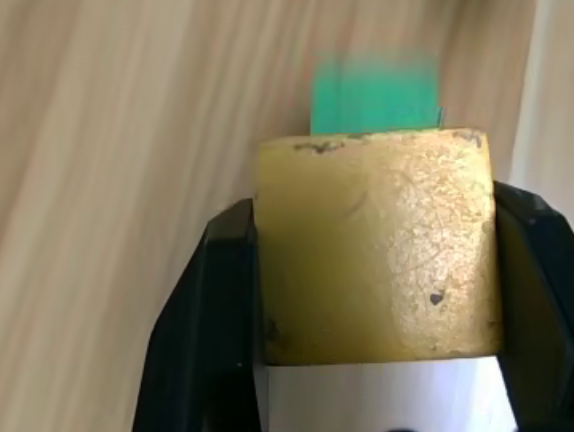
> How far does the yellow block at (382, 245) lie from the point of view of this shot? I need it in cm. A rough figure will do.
About 11 cm.
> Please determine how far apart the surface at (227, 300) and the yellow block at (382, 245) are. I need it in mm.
About 31 mm.
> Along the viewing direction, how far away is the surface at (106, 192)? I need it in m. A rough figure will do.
About 0.29 m.
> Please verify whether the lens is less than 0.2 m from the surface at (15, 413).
Nope.
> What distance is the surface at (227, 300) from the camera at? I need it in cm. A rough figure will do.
About 9 cm.
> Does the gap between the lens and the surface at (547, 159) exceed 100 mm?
Yep.
